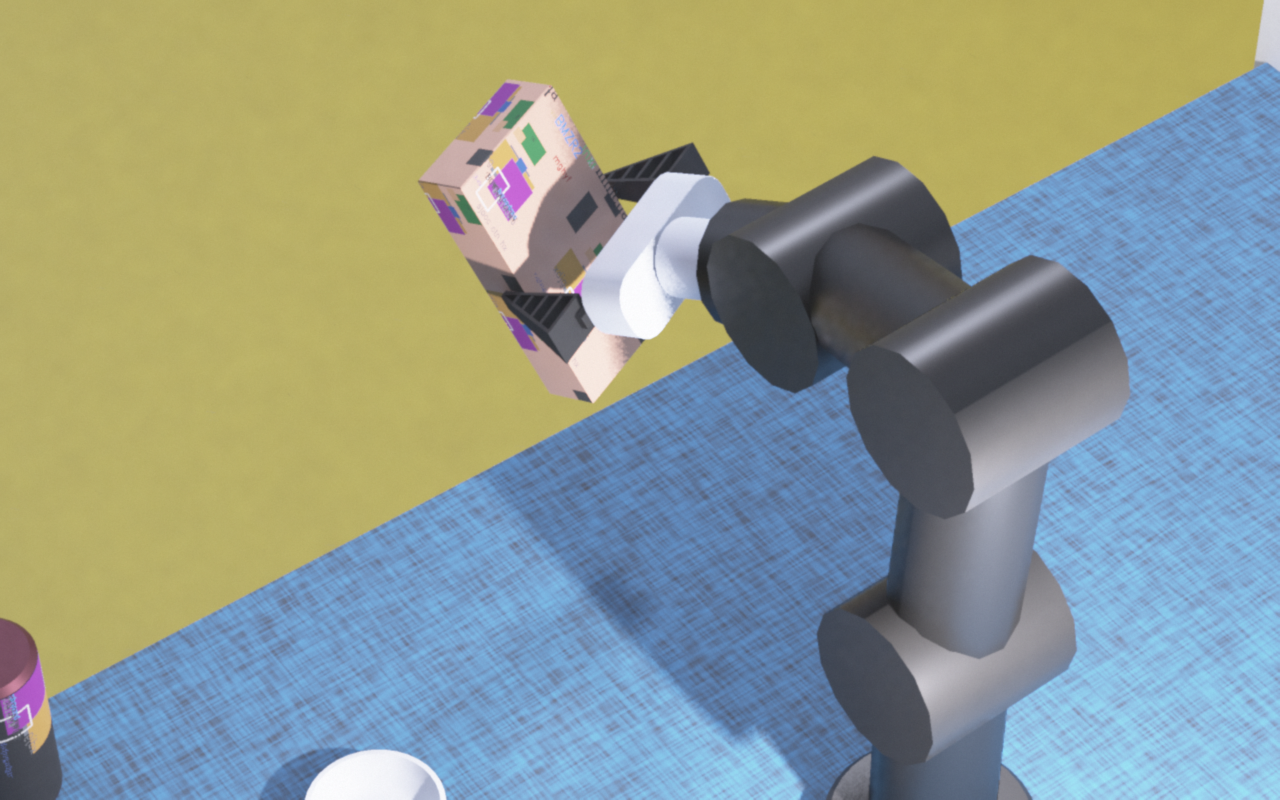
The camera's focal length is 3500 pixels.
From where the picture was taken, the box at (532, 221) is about 6.7 feet away.
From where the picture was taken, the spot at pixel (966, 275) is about 7.9 feet away.
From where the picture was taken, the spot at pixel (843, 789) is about 6.7 feet away.
